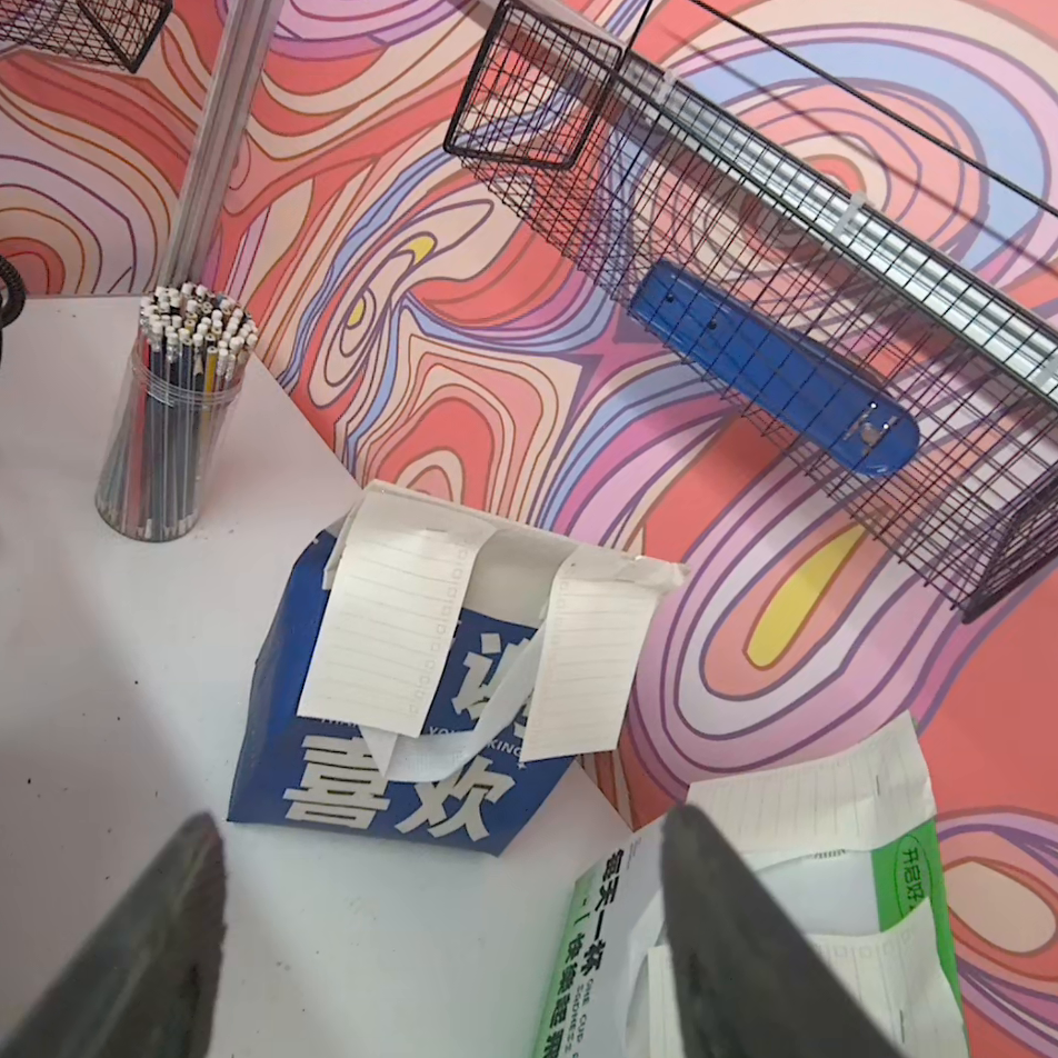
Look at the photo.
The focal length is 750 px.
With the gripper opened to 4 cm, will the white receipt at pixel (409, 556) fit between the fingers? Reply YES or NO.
NO
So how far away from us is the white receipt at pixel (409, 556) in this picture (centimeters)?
38.8
